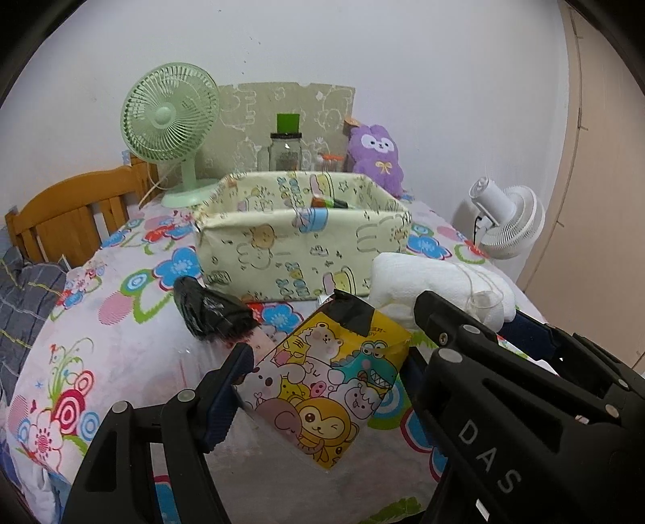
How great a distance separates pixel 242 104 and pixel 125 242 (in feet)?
1.480

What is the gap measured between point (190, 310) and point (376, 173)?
521 mm

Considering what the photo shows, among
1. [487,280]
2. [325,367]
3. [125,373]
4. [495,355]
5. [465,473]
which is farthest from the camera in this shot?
[125,373]

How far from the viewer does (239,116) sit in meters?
0.523

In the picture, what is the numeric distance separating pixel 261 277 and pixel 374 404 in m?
0.163

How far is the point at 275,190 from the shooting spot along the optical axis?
31.5 cm

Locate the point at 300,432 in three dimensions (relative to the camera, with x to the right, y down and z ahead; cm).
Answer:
(-0.9, 5.6, 8.0)

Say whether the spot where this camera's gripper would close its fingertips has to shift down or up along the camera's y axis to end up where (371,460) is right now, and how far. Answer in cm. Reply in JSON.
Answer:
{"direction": "down", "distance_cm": 8.4}

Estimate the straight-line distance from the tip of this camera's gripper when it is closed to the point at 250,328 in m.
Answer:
0.087

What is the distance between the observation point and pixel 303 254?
0.217 metres

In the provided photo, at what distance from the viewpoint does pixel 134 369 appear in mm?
164

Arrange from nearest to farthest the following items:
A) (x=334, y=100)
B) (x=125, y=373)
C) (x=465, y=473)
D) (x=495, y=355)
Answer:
(x=465, y=473) → (x=495, y=355) → (x=125, y=373) → (x=334, y=100)

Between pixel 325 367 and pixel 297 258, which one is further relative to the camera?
pixel 297 258

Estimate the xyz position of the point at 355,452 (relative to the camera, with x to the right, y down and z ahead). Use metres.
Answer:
(0.020, 0.114, 0.137)

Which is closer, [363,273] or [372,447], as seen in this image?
[372,447]

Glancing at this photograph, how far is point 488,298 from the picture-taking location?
110mm

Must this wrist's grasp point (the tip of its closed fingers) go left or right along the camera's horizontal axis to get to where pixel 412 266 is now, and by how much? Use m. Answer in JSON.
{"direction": "right", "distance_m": 0.049}

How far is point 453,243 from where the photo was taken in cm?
39.9

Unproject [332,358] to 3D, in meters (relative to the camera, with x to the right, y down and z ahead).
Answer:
(0.003, 0.032, 0.100)

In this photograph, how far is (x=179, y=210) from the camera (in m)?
0.445

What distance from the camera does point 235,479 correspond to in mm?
114

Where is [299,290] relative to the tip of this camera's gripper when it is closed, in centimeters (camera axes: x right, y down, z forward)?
(-2.5, -2.6, 11.0)

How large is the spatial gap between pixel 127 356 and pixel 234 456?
142 mm

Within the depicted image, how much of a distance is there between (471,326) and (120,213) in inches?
34.08

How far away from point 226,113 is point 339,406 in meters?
0.701

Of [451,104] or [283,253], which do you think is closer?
[283,253]

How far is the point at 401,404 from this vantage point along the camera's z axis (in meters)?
0.168
